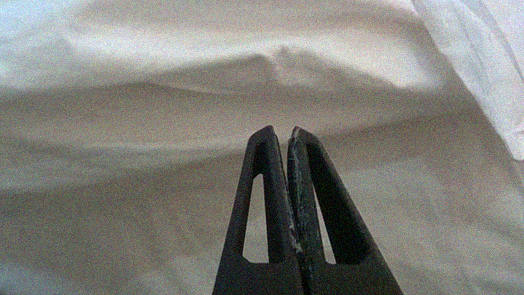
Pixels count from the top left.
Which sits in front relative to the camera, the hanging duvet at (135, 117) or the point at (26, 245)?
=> Looks like the hanging duvet at (135, 117).
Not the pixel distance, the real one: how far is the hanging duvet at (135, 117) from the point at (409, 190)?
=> Straight line: 8.6 inches.
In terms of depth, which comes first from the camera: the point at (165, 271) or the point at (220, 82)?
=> The point at (220, 82), I think.
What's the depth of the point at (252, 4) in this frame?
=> Roughly 7.9 inches from the viewpoint.
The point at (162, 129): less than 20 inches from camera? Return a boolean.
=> true
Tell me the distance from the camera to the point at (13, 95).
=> Its depth is about 6.8 inches.
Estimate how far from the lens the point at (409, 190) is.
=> It's 12.7 inches away.
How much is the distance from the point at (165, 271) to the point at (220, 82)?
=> About 9.8 inches, straight-line.
